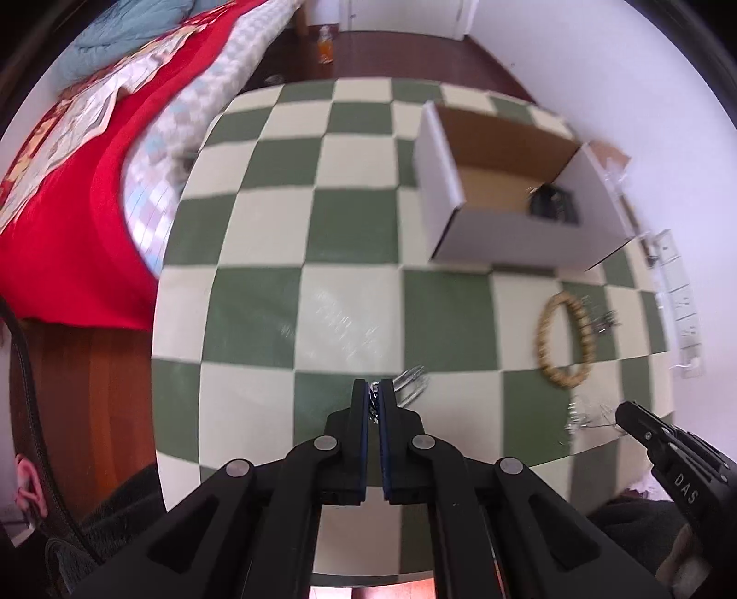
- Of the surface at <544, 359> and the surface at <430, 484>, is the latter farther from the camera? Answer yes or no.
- no
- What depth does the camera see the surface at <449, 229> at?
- 7.3 inches
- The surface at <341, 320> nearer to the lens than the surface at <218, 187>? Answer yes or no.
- yes
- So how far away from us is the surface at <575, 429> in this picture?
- 7.4 inches
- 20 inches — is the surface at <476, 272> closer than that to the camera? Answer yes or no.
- yes
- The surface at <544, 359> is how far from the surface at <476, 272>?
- 3.7 inches
